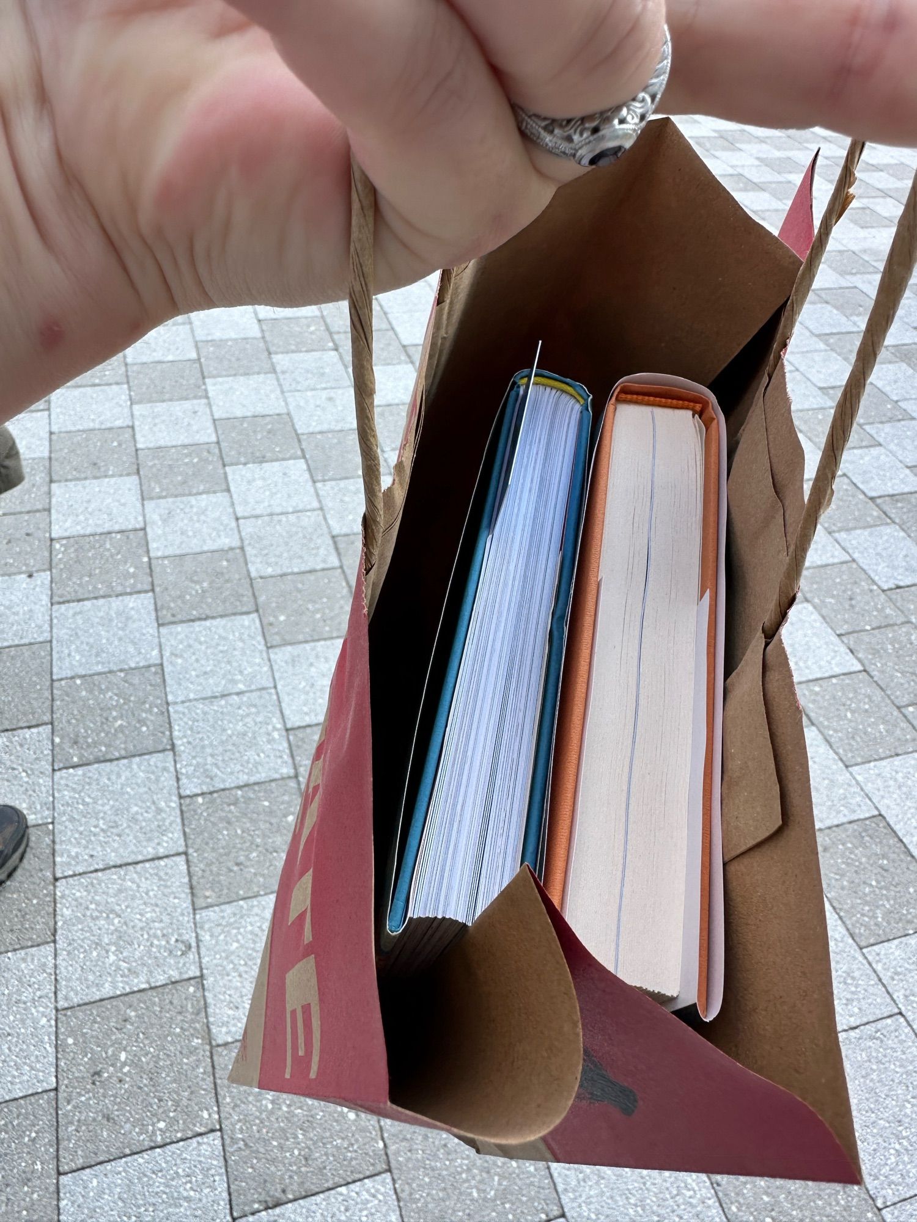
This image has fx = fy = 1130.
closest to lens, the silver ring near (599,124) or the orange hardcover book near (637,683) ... The silver ring.
